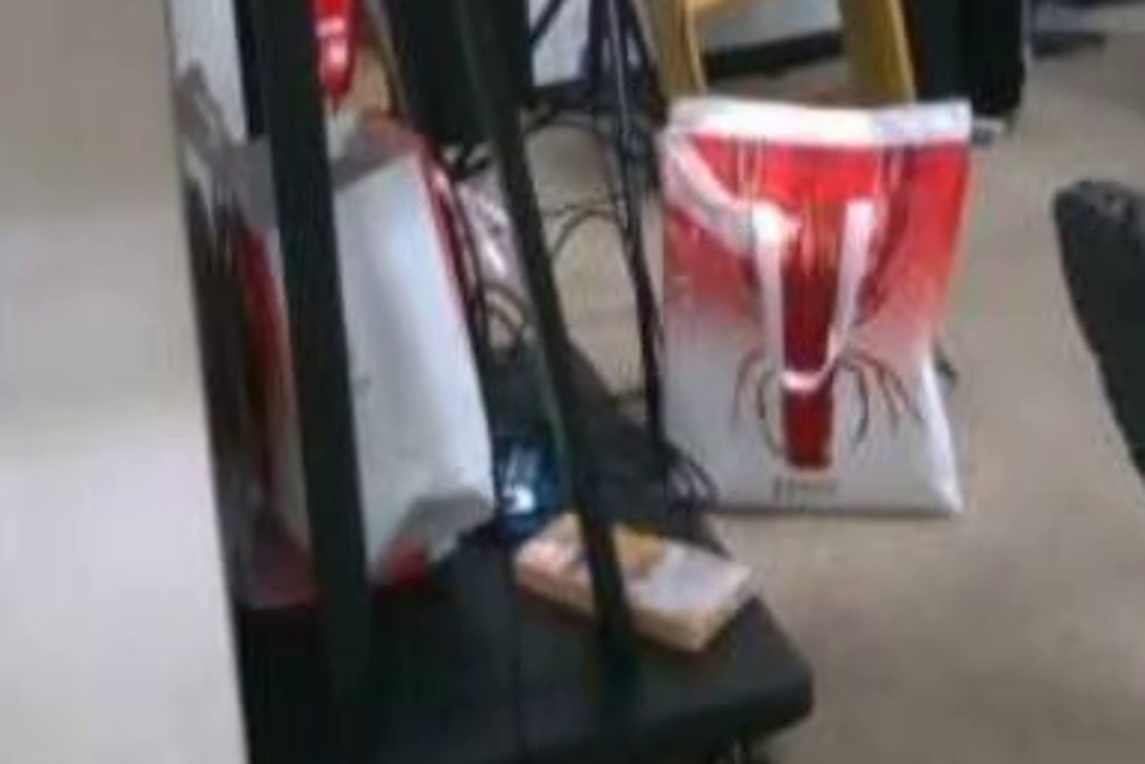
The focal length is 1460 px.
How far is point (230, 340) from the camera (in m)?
1.189
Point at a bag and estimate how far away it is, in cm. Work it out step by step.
Position in the image: (810, 212)
Endpoints: (663, 301), (942, 308)
Apparent span = √((942 - 663)² + (308 - 301)²) = 279 px
Real span ≈ 26.0 cm
Distance from the camera = focal length × real span / apparent span = 1460 × 26.0 / 279 = 136.1 cm
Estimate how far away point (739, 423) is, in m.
1.431
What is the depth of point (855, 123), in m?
1.400
